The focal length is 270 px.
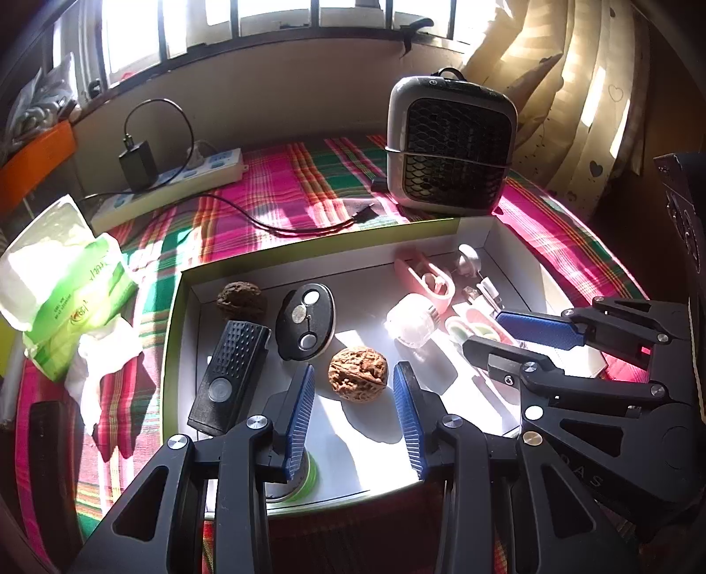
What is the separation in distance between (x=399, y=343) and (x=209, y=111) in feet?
1.638

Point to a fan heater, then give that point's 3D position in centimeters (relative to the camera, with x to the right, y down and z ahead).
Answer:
[449, 149], at (8.3, -12.8, 19.6)

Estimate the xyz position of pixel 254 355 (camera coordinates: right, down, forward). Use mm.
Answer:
(-51, 28, 133)

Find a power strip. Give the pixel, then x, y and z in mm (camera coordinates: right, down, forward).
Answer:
(176,186), at (-230, -149, 278)

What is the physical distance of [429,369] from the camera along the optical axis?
15.0cm

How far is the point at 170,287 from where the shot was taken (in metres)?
0.191

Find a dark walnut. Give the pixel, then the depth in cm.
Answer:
[242, 300], 15.0 cm

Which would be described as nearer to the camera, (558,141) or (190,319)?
(190,319)

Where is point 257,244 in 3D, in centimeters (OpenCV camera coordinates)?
(-8.3, -4.8, 22.2)

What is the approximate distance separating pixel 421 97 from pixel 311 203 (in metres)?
0.149

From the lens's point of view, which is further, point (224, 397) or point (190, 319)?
point (190, 319)

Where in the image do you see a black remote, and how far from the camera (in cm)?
(232, 371), 12.4 cm

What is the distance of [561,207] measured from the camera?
296mm

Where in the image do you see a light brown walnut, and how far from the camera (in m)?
(358, 375), 0.124 m

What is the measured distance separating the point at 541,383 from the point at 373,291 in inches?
4.88

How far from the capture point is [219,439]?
0.073 metres

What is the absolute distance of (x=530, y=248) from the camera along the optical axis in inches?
8.95

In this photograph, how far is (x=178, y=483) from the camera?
4.8cm

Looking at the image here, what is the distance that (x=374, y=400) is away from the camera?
0.456 ft

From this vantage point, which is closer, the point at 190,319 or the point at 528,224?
the point at 190,319

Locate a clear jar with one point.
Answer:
[410,326]

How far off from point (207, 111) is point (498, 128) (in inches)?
18.31

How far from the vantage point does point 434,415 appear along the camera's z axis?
8.3 centimetres
